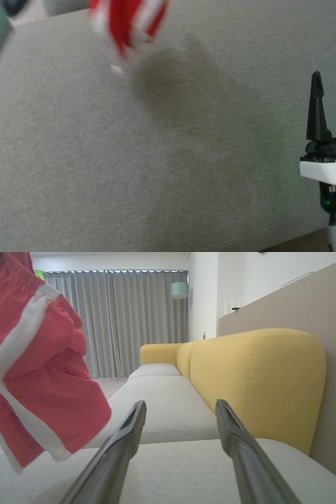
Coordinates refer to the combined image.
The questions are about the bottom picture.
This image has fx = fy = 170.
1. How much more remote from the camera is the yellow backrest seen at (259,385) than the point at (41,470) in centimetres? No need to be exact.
about 18 cm
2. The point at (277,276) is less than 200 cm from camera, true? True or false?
true
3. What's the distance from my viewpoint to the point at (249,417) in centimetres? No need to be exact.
about 56 cm
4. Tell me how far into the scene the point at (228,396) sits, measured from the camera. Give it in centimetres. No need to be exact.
about 64 cm
